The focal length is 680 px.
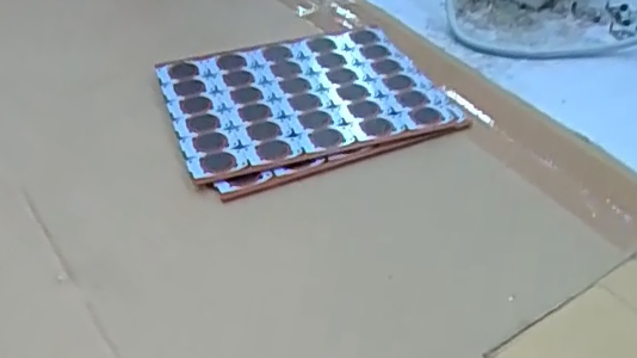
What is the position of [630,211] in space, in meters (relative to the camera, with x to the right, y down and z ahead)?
(0.157, 0.016, 0.342)

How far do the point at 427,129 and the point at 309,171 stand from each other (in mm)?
76

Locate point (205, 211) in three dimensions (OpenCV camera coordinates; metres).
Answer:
(-0.055, 0.016, 0.332)

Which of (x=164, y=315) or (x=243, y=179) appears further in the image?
(x=243, y=179)

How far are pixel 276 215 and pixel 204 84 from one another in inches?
4.28

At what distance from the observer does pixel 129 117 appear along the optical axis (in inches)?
15.36

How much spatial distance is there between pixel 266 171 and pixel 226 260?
0.059 metres

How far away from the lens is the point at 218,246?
0.315 metres

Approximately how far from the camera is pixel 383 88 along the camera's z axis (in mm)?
410

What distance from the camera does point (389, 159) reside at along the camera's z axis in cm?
37.0

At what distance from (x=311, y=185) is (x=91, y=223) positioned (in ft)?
0.363

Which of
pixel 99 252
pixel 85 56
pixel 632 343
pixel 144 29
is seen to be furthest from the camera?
pixel 144 29

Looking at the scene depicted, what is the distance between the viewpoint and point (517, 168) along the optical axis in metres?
0.369

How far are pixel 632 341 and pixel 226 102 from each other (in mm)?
239

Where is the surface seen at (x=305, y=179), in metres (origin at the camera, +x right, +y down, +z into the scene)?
(-0.007, 0.000, 0.356)

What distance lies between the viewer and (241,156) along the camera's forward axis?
14.05 inches

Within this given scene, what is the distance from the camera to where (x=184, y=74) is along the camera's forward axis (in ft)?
1.347

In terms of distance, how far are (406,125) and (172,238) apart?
148mm

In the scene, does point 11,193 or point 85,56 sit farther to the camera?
point 85,56

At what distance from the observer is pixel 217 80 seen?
0.404m

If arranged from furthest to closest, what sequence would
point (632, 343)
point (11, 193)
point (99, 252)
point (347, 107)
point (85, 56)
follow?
1. point (85, 56)
2. point (347, 107)
3. point (11, 193)
4. point (99, 252)
5. point (632, 343)

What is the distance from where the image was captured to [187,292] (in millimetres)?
295

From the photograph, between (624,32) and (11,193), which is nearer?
(11,193)
